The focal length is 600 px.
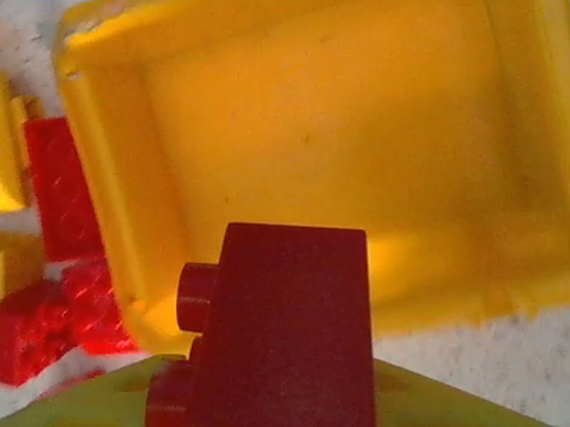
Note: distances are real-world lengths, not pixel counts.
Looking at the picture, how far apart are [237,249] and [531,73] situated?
0.123 meters

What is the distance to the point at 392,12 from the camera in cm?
23.0

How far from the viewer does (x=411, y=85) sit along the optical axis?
0.768 ft

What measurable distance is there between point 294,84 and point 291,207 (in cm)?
5.2

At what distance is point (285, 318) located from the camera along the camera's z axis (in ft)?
0.248

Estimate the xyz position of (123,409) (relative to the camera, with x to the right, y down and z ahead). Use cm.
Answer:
(-2.0, 2.4, 7.3)

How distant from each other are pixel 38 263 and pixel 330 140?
0.497 feet

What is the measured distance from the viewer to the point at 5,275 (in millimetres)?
260

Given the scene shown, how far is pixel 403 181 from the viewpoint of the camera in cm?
24.2

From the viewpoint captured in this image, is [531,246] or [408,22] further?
[408,22]

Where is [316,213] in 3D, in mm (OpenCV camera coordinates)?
(13, 0, 252)

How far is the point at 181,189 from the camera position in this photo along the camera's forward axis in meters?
0.263

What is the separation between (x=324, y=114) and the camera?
0.243m

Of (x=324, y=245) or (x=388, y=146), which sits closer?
(x=324, y=245)

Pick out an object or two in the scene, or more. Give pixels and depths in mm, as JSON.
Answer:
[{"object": "yellow bin", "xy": [327, 146], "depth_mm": 246}, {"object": "red lego", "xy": [277, 357], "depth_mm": 71}]

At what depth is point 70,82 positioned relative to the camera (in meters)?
0.220

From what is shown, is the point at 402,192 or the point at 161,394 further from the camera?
the point at 402,192

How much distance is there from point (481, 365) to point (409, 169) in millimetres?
86
